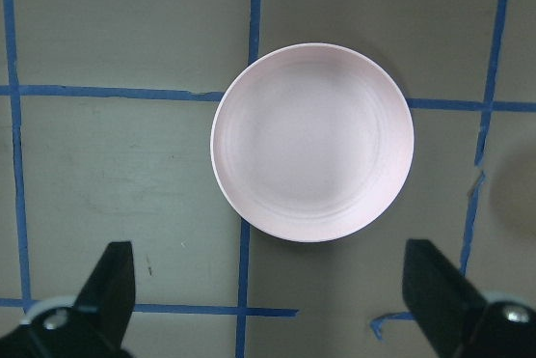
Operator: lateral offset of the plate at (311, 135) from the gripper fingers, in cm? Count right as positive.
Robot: 5.9
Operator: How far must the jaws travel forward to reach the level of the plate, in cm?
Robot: 30.0
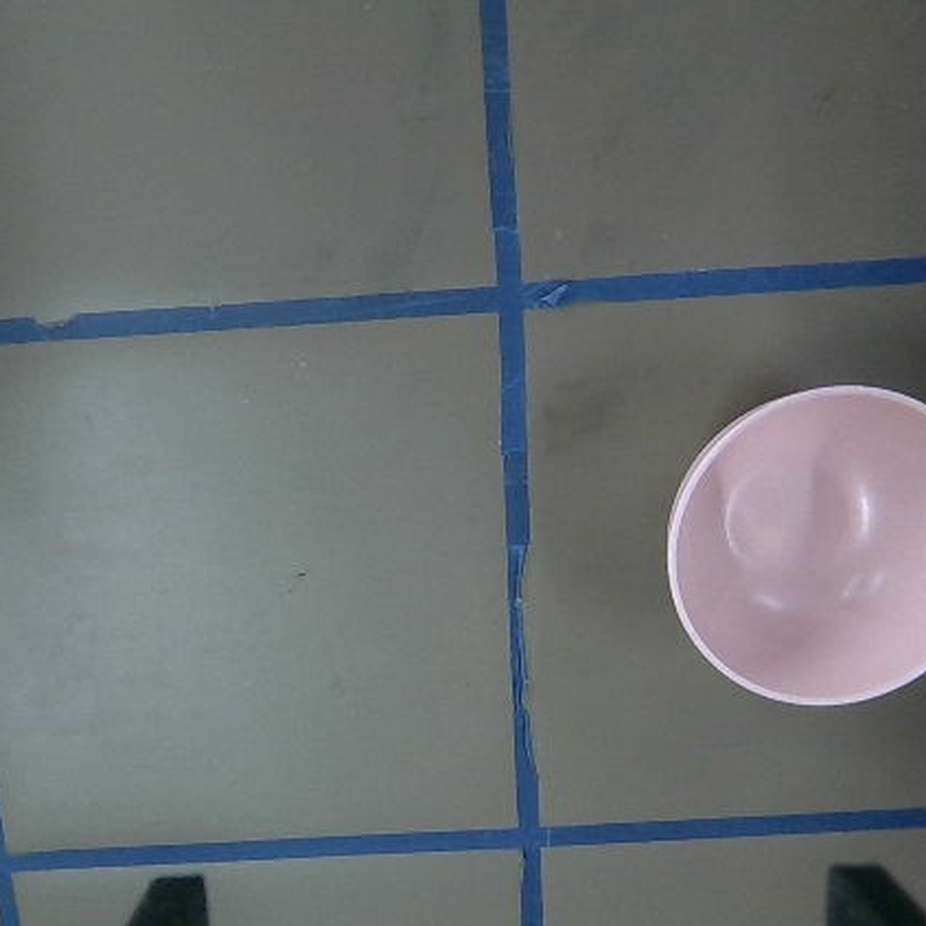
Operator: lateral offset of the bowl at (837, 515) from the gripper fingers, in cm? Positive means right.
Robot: 14.8
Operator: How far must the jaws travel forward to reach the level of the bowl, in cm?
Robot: 25.8
